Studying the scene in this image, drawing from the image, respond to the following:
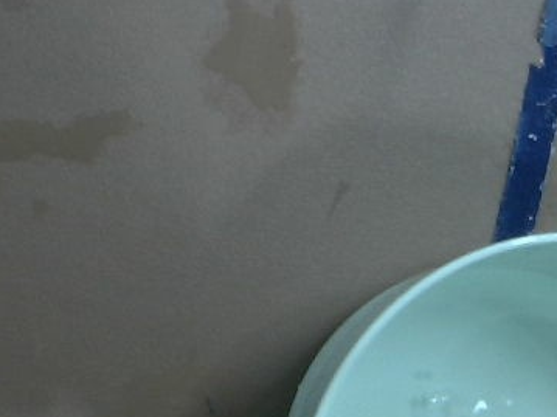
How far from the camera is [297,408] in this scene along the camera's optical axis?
17.5 cm

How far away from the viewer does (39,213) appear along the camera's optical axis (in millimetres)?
166

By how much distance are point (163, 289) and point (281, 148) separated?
0.04 meters

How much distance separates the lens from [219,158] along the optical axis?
17.3 centimetres

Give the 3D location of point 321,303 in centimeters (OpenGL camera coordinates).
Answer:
(1.1, -2.3, -17.9)

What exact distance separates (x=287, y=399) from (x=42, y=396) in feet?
0.19

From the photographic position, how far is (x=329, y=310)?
18.0cm

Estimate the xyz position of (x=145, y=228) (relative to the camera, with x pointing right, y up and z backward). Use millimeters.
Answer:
(-32, -5, -171)

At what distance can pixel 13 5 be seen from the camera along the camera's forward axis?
0.16m

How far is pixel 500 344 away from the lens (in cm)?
18.4

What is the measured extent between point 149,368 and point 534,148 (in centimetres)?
11.0

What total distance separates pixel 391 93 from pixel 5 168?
0.310 ft

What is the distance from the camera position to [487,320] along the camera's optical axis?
18.2 centimetres

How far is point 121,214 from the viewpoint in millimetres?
170

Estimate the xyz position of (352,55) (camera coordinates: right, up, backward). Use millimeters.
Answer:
(18, 38, -177)

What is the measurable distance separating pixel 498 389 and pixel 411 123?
0.230ft

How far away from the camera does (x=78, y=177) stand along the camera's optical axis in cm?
16.8

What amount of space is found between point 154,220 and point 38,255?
0.03m
